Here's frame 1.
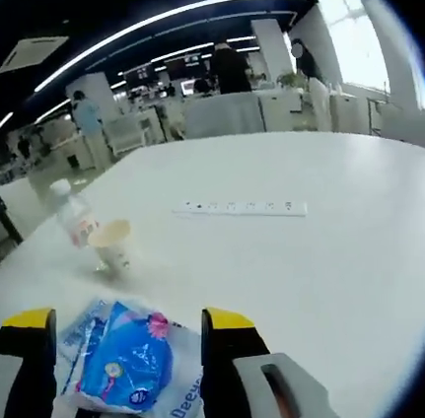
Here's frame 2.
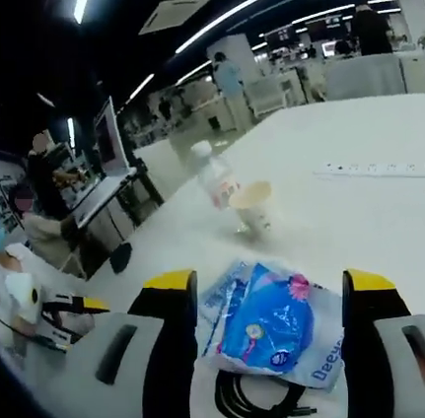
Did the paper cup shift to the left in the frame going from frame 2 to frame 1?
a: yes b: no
a
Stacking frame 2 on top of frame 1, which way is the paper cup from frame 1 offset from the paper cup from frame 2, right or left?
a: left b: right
a
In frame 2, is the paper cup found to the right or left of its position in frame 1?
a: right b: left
a
